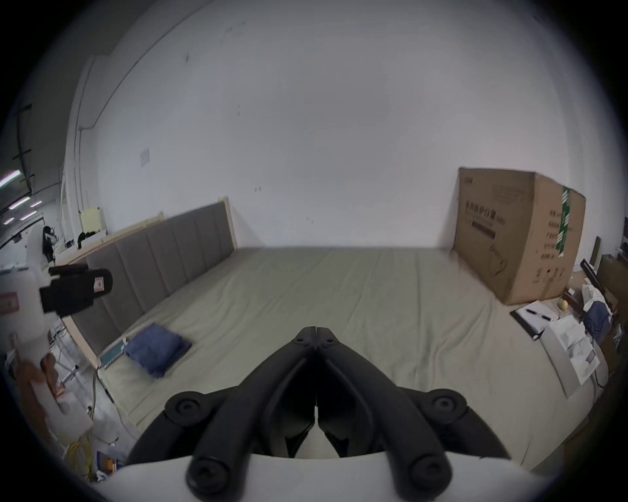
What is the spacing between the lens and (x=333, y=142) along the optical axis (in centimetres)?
92.8

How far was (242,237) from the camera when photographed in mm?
1290

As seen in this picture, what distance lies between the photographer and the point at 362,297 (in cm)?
64.3

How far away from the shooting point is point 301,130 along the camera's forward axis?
938 millimetres

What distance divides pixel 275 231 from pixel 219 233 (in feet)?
1.246

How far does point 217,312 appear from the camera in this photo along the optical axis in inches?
24.05

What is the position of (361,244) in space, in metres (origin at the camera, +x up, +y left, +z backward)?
(0.044, -0.290, -1.112)

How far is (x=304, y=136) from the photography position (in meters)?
0.949

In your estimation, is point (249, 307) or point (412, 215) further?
point (412, 215)

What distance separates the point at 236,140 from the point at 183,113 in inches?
26.35

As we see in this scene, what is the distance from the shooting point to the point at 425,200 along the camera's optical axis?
0.927m

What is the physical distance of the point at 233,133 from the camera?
1.011 metres

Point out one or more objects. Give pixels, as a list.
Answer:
- folded blue garment [158, 350]
- large cardboard box [515, 235]
- pen [546, 317]

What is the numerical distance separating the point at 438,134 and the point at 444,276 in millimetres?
783

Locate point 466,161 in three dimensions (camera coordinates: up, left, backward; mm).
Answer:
(526, -897, -765)

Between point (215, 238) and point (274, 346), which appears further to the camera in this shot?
point (215, 238)

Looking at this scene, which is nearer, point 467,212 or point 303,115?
point 467,212

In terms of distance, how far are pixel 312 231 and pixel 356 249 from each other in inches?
11.47
